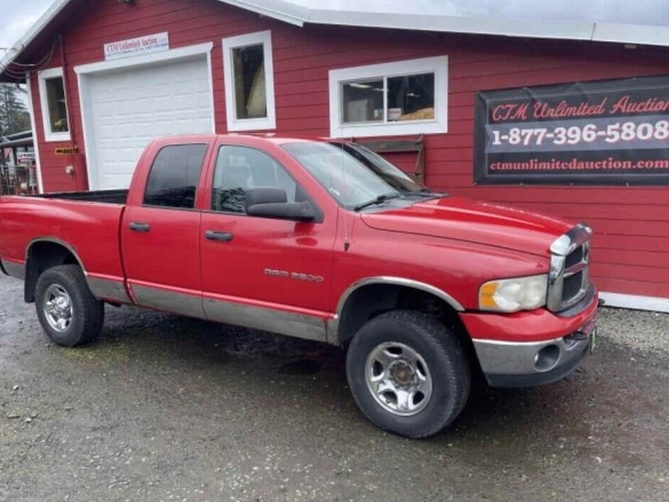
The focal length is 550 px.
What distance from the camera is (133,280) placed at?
15.3 feet

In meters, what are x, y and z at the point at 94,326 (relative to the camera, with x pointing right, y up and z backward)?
(-2.28, -0.72, -5.21)

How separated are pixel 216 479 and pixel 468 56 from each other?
5814mm

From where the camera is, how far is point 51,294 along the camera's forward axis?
5.32m

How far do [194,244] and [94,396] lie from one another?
1395 mm

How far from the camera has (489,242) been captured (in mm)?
3247

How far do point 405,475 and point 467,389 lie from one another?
631mm

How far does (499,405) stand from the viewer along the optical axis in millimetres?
4021

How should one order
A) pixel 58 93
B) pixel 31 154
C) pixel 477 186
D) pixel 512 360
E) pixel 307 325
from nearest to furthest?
pixel 512 360, pixel 307 325, pixel 477 186, pixel 58 93, pixel 31 154

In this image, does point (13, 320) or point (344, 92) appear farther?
point (344, 92)

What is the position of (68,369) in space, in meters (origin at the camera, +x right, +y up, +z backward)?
(-2.32, -1.03, -4.78)

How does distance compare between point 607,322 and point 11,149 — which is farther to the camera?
point 11,149

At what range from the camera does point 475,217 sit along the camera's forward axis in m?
3.62

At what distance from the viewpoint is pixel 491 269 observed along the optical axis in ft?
10.3

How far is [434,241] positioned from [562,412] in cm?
168

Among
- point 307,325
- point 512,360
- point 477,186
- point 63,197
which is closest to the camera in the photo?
point 512,360

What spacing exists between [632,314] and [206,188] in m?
4.93

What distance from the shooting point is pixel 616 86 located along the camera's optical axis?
6008 millimetres

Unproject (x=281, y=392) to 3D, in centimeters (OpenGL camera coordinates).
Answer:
(-41, -111, -427)

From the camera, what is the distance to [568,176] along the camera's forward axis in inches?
254

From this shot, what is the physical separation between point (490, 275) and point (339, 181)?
1374mm

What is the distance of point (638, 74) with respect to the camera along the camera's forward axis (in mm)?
5886

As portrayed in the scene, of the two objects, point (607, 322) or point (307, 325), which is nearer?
point (307, 325)
